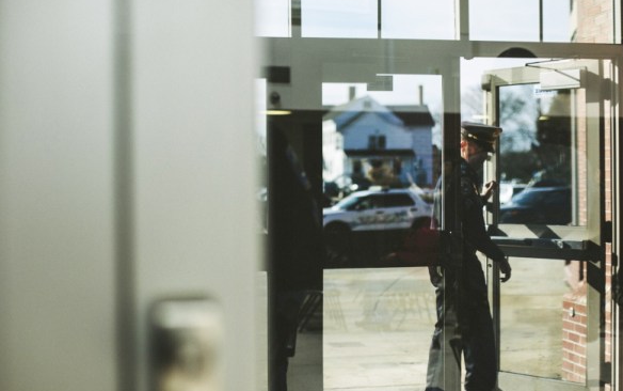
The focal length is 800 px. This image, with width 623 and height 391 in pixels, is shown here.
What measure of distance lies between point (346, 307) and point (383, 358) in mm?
2147

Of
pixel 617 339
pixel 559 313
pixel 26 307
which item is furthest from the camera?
pixel 559 313

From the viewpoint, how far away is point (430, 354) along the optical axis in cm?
468

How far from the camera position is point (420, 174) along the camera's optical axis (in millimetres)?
9944

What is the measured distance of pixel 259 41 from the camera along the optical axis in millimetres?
553

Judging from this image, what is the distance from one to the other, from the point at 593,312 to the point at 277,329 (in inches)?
92.8

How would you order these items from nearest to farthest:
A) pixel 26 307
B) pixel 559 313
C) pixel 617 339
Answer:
pixel 26 307
pixel 617 339
pixel 559 313

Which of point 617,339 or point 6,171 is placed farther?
point 617,339

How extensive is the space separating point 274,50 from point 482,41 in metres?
1.23

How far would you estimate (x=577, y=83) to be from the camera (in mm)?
4525

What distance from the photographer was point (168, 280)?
49 centimetres

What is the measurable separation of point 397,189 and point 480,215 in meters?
5.69

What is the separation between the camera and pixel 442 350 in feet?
14.9

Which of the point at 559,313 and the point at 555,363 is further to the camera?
the point at 559,313

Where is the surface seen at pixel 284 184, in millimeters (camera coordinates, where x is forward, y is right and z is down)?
(2733, -93, -38)

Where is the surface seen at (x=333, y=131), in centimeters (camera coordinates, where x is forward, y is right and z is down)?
(931, 25, -74)

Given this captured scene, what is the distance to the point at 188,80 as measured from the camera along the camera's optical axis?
19.7 inches

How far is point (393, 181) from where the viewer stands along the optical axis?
10.1m

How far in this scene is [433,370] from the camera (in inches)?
184

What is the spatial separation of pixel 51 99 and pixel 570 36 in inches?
179

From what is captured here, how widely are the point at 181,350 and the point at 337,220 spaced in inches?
318

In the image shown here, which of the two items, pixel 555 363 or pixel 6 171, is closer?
pixel 6 171

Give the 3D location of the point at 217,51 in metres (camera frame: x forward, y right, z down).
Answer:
(0.51, -0.06, -0.09)
